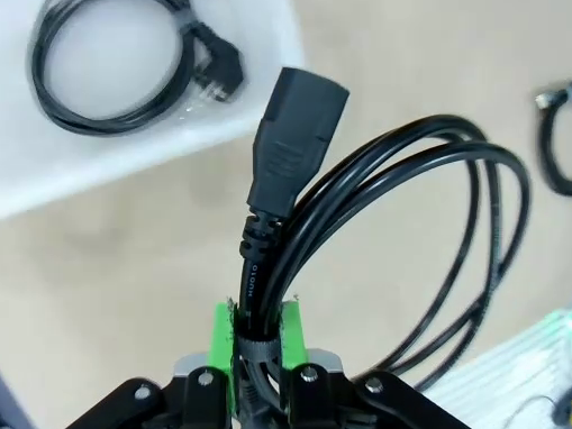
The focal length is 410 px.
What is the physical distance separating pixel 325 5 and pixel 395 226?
0.231m

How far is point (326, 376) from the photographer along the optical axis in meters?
0.102

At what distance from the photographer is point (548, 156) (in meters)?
0.423

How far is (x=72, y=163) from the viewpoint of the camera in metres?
0.332

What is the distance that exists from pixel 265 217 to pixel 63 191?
0.964 ft

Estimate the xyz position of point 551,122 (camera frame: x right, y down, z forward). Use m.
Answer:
(0.323, -0.110, 0.412)

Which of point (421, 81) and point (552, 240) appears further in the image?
point (552, 240)

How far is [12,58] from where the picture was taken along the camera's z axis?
294mm

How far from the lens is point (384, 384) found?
0.101m

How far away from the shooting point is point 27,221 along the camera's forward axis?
33.4 centimetres

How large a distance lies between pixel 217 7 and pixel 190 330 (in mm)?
307

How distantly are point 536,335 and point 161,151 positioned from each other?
0.770 metres

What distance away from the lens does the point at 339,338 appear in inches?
16.69

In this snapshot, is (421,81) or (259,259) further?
(421,81)

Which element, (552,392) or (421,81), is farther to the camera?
(552,392)

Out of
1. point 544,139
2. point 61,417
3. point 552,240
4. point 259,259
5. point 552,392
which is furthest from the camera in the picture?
point 552,392

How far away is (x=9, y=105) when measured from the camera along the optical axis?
0.996ft

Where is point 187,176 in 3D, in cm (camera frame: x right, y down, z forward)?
(-8.9, -3.4, 35.9)

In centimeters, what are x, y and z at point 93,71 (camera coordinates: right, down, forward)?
(-16.7, -12.7, 31.4)

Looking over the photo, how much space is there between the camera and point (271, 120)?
11.4 cm

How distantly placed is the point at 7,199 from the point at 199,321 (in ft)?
0.744

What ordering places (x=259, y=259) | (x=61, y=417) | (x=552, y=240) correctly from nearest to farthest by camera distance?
(x=259, y=259) → (x=61, y=417) → (x=552, y=240)

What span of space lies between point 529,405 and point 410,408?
0.923 metres
